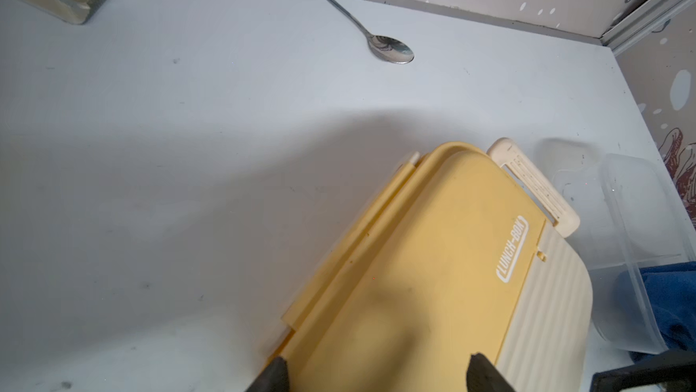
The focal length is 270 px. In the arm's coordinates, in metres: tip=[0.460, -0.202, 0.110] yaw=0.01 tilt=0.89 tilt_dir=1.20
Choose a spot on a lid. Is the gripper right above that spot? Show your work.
Lid: pixel (430, 271)
Spot straight below the gripper: (370, 364)
Error right in the image ≈ 0.029 m
Error up in the image ≈ 0.034 m
Image right, in the arm's axes = (cos(yaw), sin(yaw)) = (cos(0.01), sin(0.01)) = (1.000, 0.010)
Image up, in the arm's axes = (-sin(yaw), cos(yaw)) = (-0.010, 1.000)
Move = error right × image right + error up × image up = 0.029 × (1.000, 0.010) + 0.034 × (-0.010, 1.000) = (0.029, 0.034) m
Goal = tip + move = (0.460, -0.202) + (0.029, 0.034) = (0.489, -0.168) m
Distance to move = √(0.029² + 0.034²) = 0.045 m
Lined up (within 0.02 m)? 0.045 ≥ 0.02, so no
